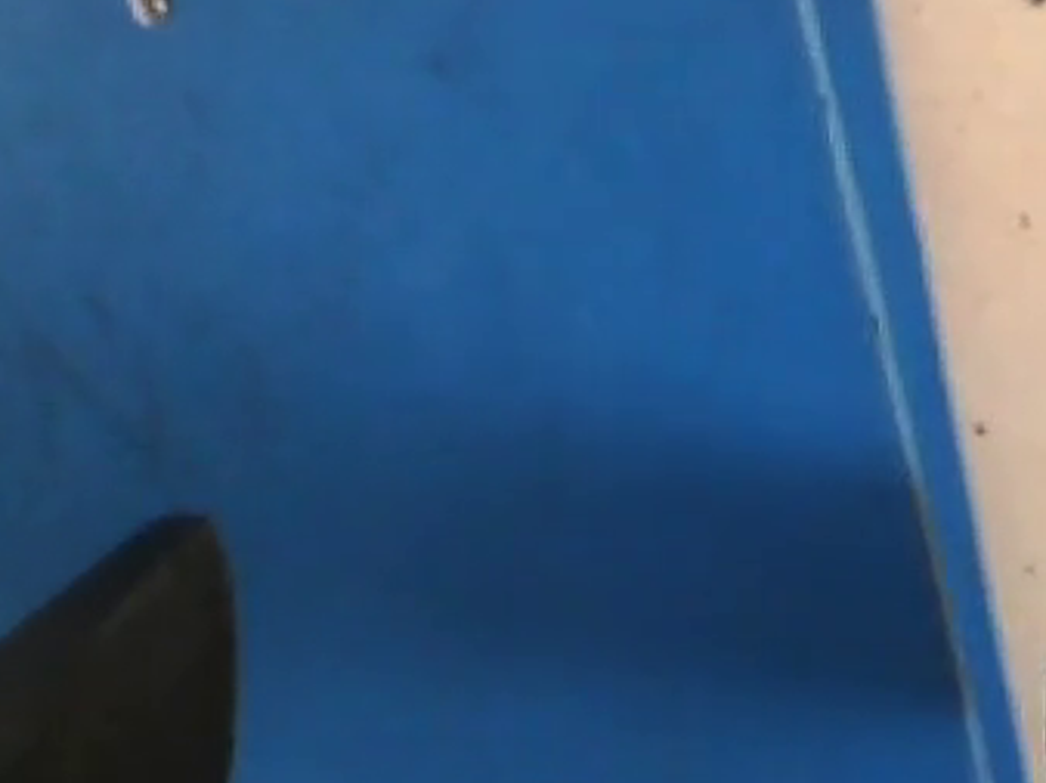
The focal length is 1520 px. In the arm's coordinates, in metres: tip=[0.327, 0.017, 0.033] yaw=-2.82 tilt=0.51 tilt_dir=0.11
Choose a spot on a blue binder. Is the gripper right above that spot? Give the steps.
Blue binder: at (363, 159)
Going straight down, the gripper lands at: (777, 512)
Error right in the picture: about -0.044 m
Error up in the picture: about 0.028 m
Picture right, in the arm's axes = (cos(yaw), sin(yaw)) = (cos(-2.82), sin(-2.82)) = (-0.949, -0.316)
Picture up, in the arm's axes = (-sin(yaw), cos(yaw)) = (0.316, -0.949)
Move = error right * picture right + error up * picture up = -0.044 * (-0.949, -0.316) + 0.028 * (0.316, -0.949) = (0.051, -0.013) m
Goal = tip + move = (0.327, 0.017) + (0.051, -0.013) = (0.378, 0.004) m
Length of the move = sqrt(0.051^2 + (-0.013)^2) = 0.053 m
Lined up (within 0.02 m)? 0.053 >= 0.02, so no
